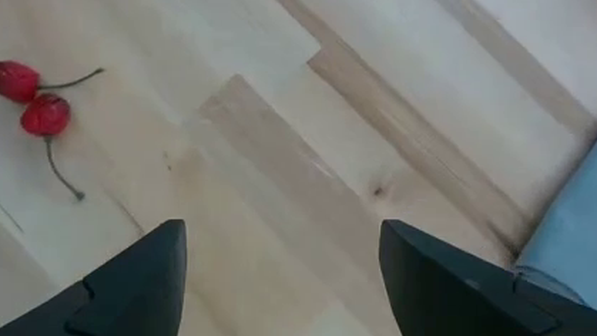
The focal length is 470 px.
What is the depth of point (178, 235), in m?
0.097
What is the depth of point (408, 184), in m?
0.239
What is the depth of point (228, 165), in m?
0.230
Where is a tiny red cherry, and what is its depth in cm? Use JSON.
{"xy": [12, 79], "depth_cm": 21.0}
